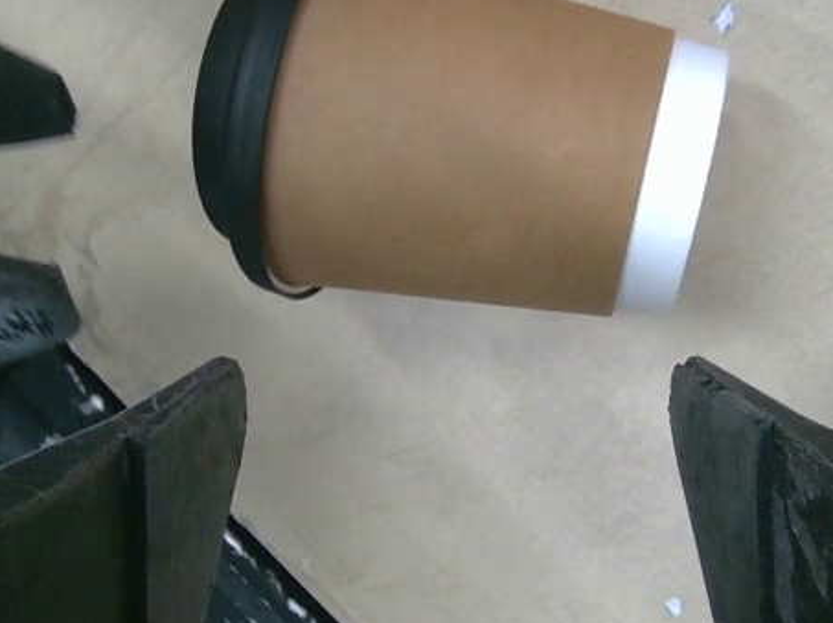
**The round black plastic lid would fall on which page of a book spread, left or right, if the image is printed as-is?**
left

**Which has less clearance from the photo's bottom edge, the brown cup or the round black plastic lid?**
the brown cup

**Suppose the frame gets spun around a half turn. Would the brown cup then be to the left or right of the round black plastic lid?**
left

